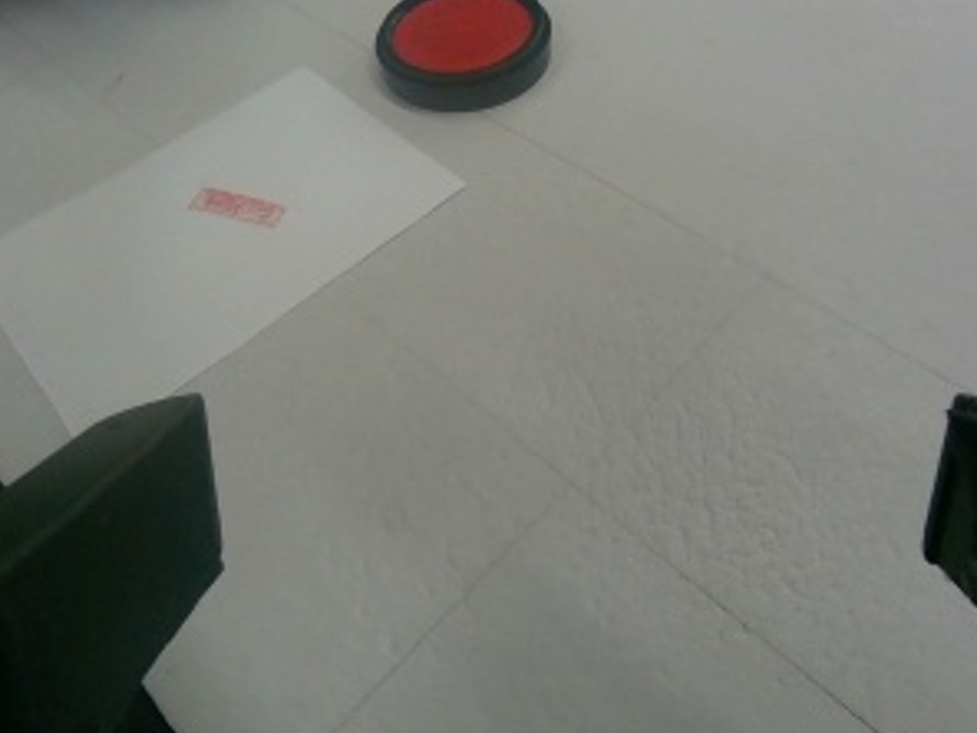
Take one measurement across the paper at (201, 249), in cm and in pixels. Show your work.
Real span ≈ 14.5 cm
Opposite edges: (20, 351), (397, 139)
Span in the image = √((397 − 20)² + (351 − 139)²) = 433 px
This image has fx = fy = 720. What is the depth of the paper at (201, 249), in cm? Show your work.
Depth = focal length × real span / span in the image = 720 × 14.5 / 433 = 24.1 cm
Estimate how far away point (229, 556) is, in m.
0.19
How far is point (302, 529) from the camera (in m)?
0.19
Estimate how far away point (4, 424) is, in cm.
21.4
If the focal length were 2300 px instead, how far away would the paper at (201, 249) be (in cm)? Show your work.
Depth = focal length × real span / span in the image = 2300 × 14.5 / 433 = 77.0 cm
